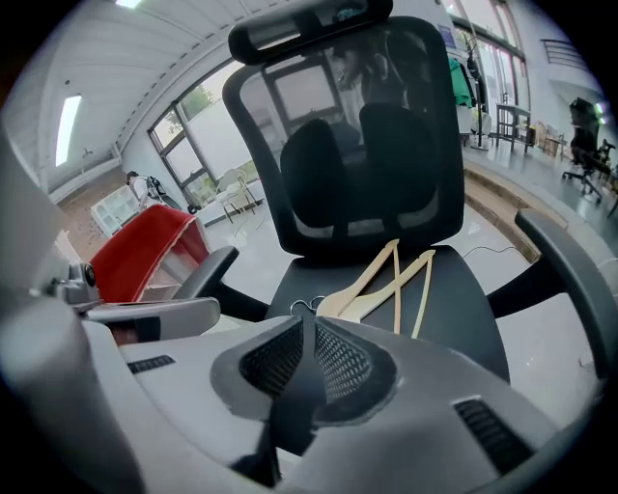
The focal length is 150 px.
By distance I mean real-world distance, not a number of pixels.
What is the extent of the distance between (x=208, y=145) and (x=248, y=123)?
3035 mm

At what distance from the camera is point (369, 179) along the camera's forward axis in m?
0.273

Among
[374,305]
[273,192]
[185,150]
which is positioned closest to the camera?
[374,305]

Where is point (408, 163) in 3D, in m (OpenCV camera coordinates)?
(0.198, -0.166, 0.227)

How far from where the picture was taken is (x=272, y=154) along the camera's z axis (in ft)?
0.973

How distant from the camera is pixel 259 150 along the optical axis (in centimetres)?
29.5

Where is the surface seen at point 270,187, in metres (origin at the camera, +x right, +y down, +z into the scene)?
(-0.090, -0.146, 0.332)

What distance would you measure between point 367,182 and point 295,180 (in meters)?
0.159

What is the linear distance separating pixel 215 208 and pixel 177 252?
3.052 metres

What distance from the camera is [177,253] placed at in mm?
293

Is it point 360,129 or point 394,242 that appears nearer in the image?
point 360,129

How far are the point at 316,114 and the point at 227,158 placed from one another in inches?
117.00

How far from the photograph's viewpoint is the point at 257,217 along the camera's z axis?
2.201m

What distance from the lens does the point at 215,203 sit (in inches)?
104.82

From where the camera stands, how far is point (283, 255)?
134.8 cm

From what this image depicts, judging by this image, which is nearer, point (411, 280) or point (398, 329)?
point (398, 329)

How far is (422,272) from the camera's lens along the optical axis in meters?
0.280
